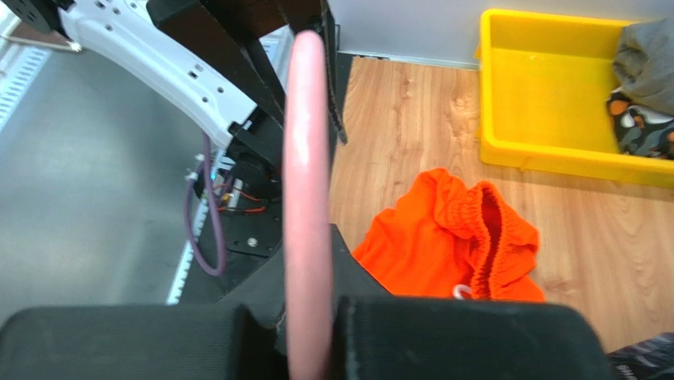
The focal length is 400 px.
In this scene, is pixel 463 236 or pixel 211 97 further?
pixel 463 236

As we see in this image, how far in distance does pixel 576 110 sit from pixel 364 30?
1.122 feet

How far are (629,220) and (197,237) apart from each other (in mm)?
540

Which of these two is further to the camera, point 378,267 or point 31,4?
point 378,267

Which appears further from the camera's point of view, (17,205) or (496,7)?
(496,7)

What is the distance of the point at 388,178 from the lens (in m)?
0.543

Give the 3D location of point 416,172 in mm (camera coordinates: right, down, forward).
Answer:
(105, -23, 546)

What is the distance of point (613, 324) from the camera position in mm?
464

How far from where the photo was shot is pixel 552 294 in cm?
47.7

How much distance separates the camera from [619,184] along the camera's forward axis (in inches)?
21.48

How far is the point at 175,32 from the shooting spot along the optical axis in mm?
160

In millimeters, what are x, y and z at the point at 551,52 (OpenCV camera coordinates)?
(333, -214, 645)

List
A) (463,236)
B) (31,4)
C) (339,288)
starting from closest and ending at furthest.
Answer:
(339,288), (31,4), (463,236)

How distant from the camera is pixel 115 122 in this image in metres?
0.574

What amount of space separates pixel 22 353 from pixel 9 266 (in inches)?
23.10

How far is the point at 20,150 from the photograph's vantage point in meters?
0.549

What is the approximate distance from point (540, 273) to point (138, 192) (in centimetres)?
51.5

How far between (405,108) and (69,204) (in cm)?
48.6

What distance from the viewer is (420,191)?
49.2 cm

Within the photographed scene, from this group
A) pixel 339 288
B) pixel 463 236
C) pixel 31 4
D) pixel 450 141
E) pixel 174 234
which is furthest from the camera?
pixel 450 141

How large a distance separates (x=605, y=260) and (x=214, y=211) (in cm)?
47.4

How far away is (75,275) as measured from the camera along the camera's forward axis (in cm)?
46.7

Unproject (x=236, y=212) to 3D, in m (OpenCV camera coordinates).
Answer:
(-0.128, 0.029, 0.505)
